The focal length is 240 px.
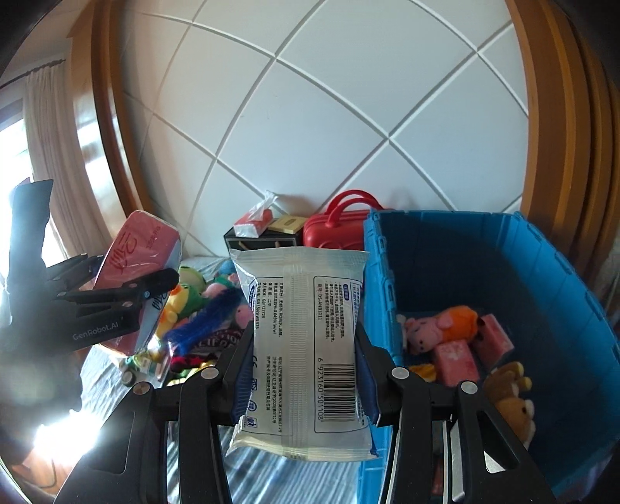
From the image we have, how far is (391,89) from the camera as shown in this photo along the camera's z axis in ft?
1.65

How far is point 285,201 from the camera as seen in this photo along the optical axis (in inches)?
32.02

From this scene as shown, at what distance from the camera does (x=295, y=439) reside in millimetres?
82

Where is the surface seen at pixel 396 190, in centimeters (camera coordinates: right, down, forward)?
(27.8, -22.6, 67.5)

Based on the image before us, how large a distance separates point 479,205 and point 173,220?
1.28 meters

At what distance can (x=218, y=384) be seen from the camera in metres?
0.07

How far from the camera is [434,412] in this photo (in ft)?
0.20

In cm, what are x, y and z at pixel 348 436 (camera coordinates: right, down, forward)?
(1.8, 7.4, 8.3)

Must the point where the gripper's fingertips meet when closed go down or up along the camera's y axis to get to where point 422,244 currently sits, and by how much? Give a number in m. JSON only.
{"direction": "up", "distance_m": 0.084}

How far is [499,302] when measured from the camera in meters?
0.48

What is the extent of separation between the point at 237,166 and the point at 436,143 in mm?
661

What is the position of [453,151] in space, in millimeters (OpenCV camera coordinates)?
(428, -326, 544)

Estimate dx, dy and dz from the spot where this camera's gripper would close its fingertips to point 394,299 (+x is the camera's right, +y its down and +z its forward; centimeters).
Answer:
(10.6, 0.6, 14.5)

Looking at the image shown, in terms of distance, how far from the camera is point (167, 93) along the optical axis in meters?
0.65

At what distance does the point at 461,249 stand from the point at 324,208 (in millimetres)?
453

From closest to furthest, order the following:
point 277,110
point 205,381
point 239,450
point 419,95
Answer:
1. point 205,381
2. point 239,450
3. point 419,95
4. point 277,110

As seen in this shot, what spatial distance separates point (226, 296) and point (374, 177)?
547 millimetres

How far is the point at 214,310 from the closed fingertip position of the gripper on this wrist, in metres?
0.48

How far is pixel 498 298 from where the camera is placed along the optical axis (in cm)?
49.2

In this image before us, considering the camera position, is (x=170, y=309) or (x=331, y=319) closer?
(x=331, y=319)

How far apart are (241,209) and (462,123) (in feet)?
2.68

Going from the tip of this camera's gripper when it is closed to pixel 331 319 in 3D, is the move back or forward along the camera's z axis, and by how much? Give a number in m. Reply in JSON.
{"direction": "back", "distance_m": 0.025}

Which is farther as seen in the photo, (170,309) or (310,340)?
(170,309)

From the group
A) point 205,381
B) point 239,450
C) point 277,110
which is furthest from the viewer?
point 277,110

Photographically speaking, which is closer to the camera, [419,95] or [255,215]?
[419,95]

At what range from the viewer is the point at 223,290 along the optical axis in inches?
25.27

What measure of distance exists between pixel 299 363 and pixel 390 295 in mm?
214
